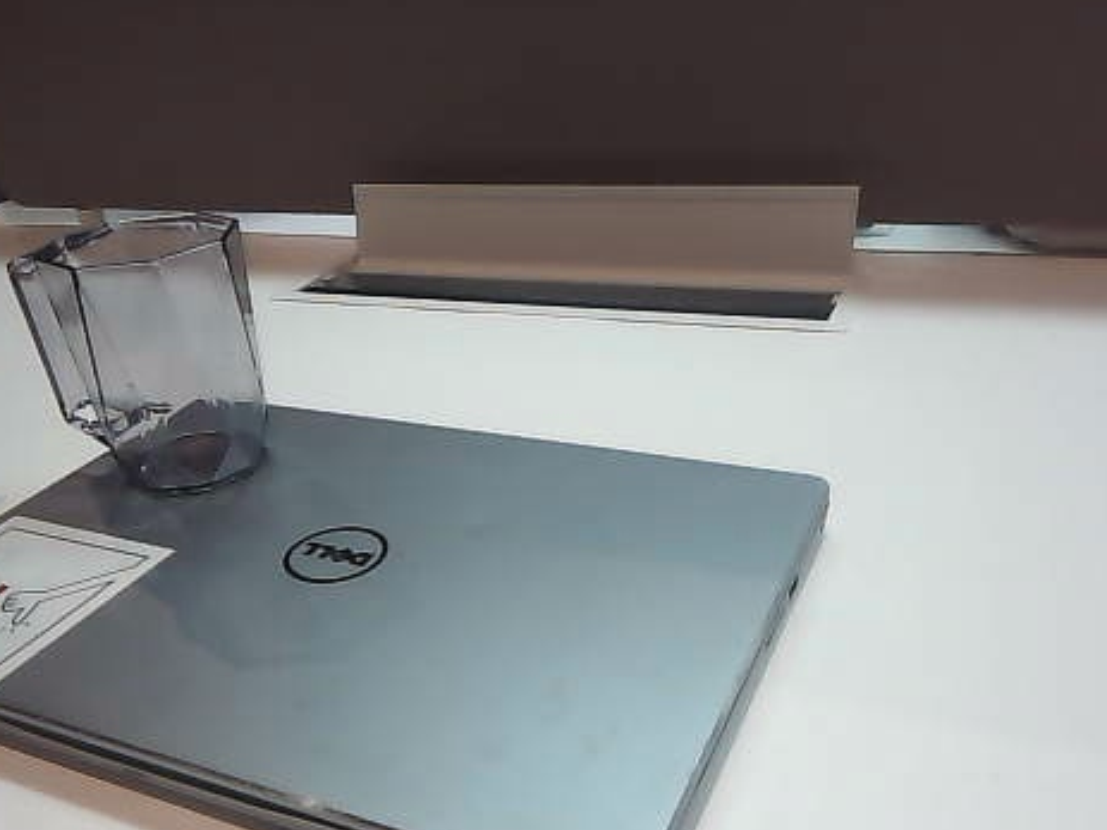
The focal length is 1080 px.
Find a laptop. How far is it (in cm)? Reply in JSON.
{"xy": [445, 656], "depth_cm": 35.0}
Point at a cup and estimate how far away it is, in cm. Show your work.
Position in the image: (137, 307)
Edge pixels: (118, 222), (168, 490)
Apparent size = √((168 - 118)² + (490 - 222)²) = 273 px
Actual size ≈ 11.7 cm
Depth = focal length × actual size / apparent size = 1080 × 11.7 / 273 = 46.3 cm
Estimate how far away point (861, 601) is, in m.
0.389
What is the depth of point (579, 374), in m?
0.598
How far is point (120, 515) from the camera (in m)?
0.458
